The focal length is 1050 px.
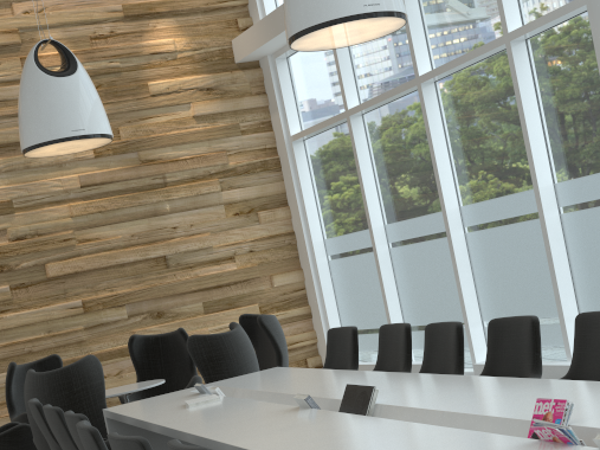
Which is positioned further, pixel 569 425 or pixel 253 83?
pixel 253 83

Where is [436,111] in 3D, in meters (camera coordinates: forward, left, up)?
(10.97, -1.41, 1.17)

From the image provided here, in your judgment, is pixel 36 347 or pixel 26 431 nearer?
pixel 26 431

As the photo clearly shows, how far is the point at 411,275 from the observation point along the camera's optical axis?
12012mm

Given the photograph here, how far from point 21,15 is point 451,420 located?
9862 millimetres

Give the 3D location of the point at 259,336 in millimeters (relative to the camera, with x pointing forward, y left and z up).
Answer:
(10937, 420, -1171)

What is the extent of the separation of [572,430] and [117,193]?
1025 cm

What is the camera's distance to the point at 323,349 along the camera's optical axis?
45.1ft

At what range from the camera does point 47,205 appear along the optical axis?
12.9 metres

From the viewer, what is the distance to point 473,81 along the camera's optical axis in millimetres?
10369

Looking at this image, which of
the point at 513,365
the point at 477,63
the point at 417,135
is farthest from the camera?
the point at 417,135

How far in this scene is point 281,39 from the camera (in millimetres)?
13062

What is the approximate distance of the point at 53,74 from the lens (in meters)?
9.94

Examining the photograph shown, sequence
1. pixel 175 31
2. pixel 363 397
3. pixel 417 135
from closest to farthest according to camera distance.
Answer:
pixel 363 397
pixel 417 135
pixel 175 31

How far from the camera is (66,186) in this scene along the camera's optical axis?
1301 centimetres

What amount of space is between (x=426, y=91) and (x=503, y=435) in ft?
24.0

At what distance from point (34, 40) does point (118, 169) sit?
6.07 ft

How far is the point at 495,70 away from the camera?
1003 centimetres

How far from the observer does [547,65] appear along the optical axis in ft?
30.6

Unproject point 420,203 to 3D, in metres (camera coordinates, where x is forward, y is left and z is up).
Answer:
(11.60, -1.33, 0.24)

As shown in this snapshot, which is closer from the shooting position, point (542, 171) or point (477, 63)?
point (542, 171)

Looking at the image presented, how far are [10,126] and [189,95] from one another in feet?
7.48

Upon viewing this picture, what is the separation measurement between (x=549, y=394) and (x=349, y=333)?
3799mm
